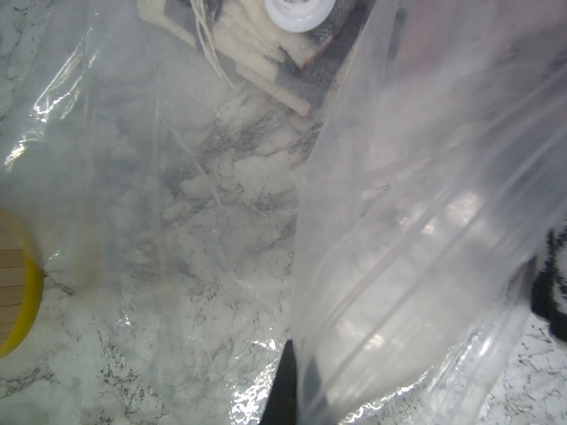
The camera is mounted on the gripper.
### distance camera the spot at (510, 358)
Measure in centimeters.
16.3 cm

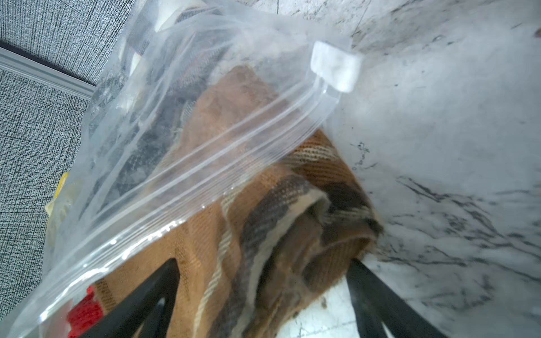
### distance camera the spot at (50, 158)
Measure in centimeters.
59.6 cm

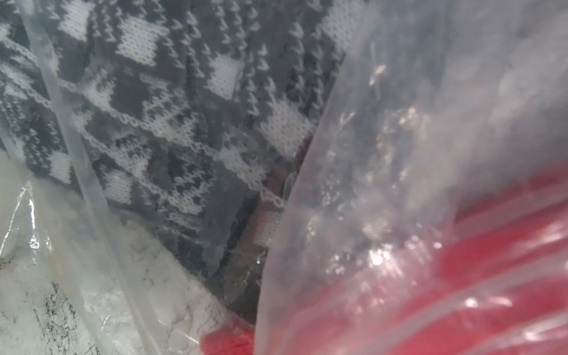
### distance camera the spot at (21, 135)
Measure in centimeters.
16.0 cm

